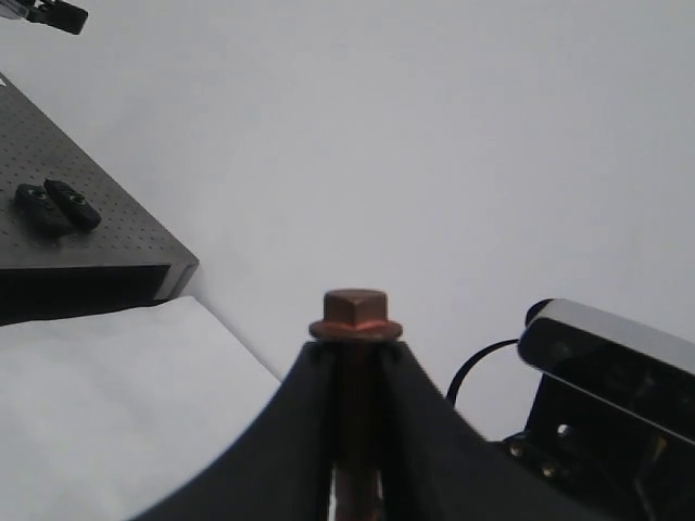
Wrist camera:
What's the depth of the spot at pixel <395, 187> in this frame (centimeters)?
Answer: 70.0 cm
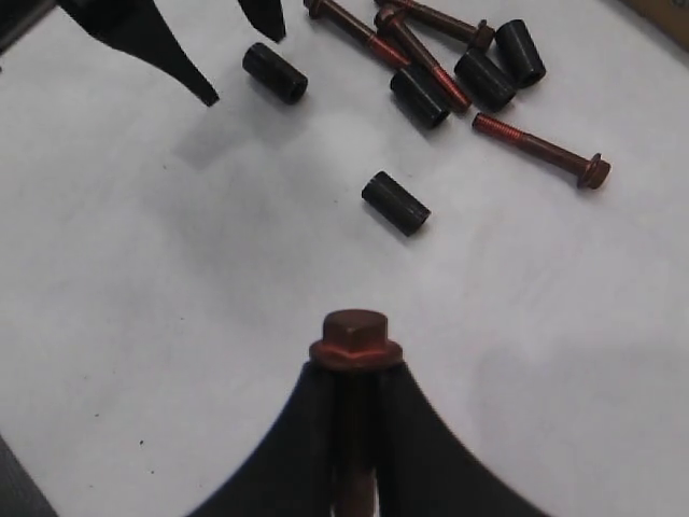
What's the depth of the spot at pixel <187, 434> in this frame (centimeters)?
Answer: 25.0 cm
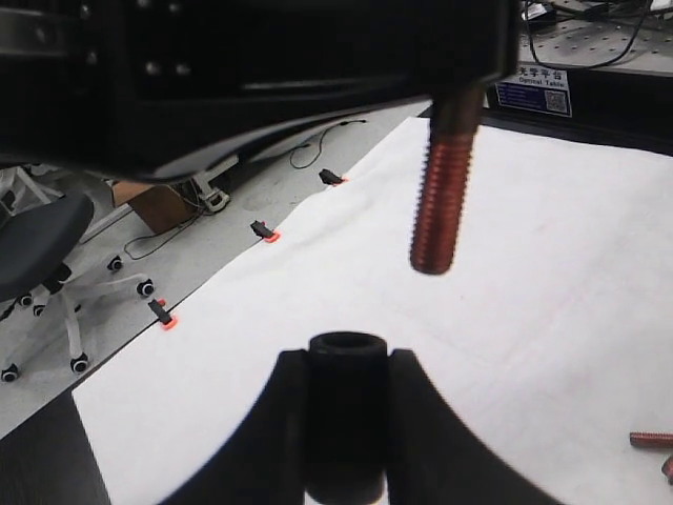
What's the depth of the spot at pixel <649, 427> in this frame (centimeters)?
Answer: 34.1 cm
